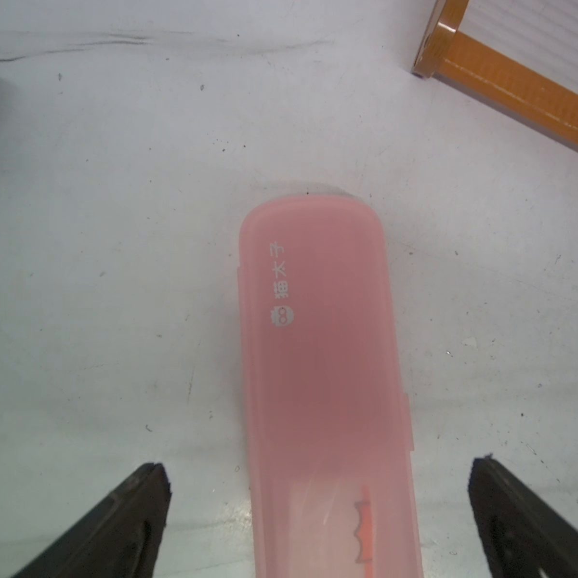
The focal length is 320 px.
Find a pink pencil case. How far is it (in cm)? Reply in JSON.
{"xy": [321, 375], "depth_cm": 15.8}
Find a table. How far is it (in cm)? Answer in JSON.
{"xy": [32, 250], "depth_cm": 15.5}
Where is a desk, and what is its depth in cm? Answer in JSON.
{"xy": [81, 300], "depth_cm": 15.5}
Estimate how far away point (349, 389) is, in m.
0.160
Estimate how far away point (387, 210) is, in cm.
18.2
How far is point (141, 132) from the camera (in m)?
0.169
